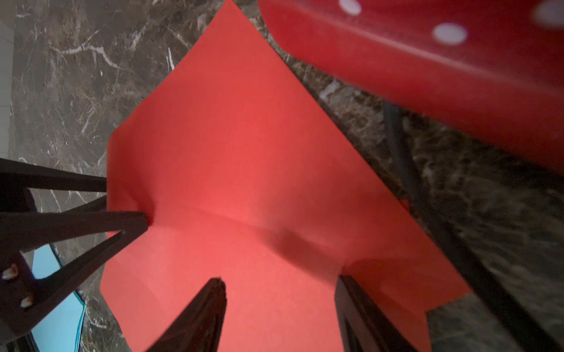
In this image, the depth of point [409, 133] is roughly 85 mm.
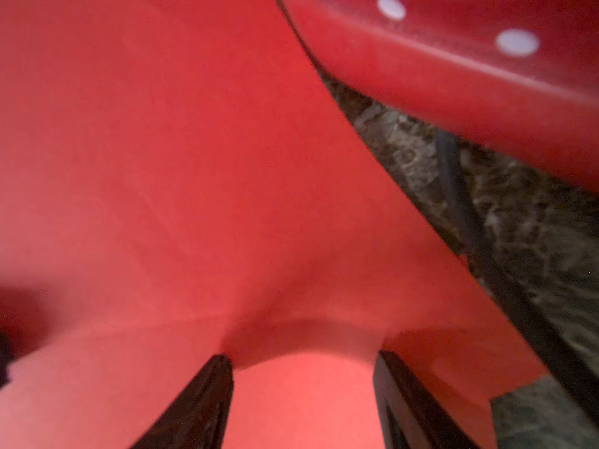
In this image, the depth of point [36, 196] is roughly 88 mm.
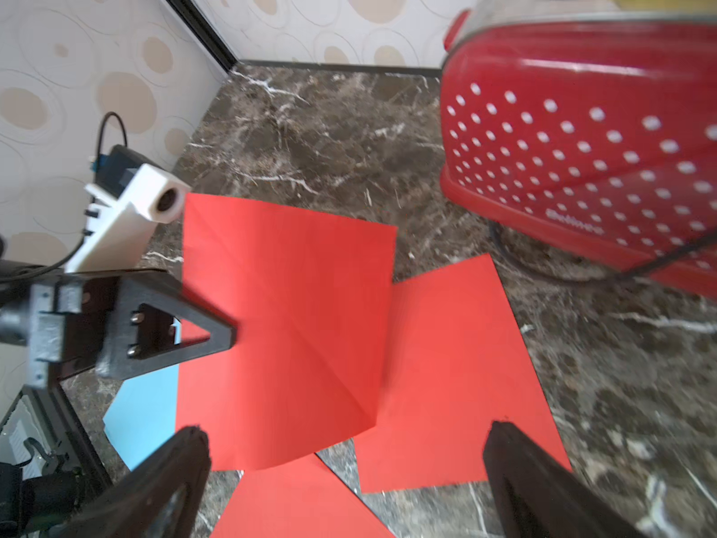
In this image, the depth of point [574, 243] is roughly 283 mm.
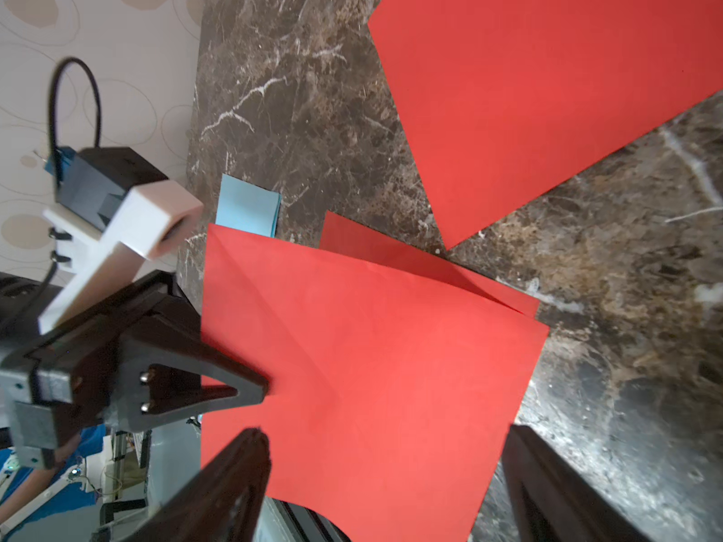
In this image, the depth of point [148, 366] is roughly 173 mm.
